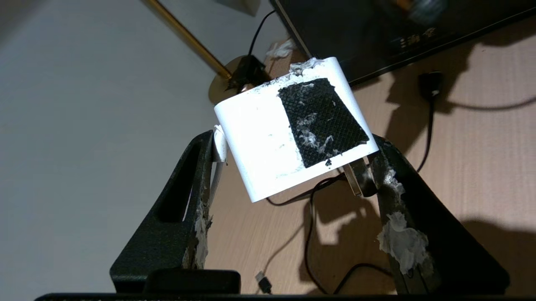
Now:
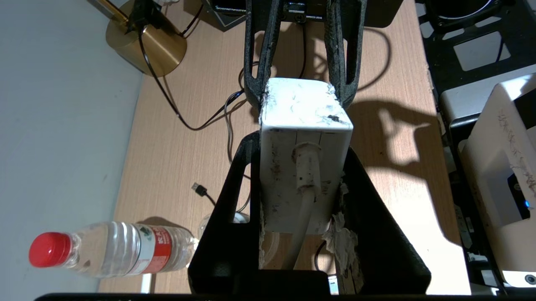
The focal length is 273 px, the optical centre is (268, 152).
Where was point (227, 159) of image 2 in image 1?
[303, 254]
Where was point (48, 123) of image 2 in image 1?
[138, 173]
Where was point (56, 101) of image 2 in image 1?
[149, 152]
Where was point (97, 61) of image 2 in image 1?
[196, 113]
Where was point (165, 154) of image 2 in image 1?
[238, 223]
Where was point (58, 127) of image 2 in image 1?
[146, 177]
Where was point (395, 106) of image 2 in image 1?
out of view
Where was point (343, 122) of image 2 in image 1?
moved
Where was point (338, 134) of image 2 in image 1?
moved
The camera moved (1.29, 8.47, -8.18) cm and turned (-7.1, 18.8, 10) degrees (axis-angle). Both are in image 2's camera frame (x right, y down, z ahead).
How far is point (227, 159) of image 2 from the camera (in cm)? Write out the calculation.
Same point in image 1: (303, 254)
Lens distortion: small
Corrected for the turn = (303, 254) rotated by (7.1, -18.8, -10) degrees = (227, 218)
Shift in y = 218 - 159 = 59 px
Pixels from centre = 218 - 152 = 66 px
Depth = (focal length * move down - pixels from centre * move ahead) / shift = (273 * 8.47 - 66 * (-8.18)) / 59 = (2312.31 - (-539.88)) / 59 = 2852.19 / 59 = 48.3 cm
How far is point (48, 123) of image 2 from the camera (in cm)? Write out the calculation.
Same point in image 1: (138, 173)
Lens distortion: small
Corrected for the turn = (138, 173) rotated by (7.1, -18.8, -10) degrees = (9, 177)
Shift in y = 177 - 123 = 54 px
Pixels from centre = 177 - 152 = 25 px
Depth = (focal length * move down - pixels from centre * move ahead) / shift = (273 * 8.47 - 25 * (-8.18)) / 54 = (2312.31 - (-204.5)) / 54 = 2516.81 / 54 = 46.6 cm
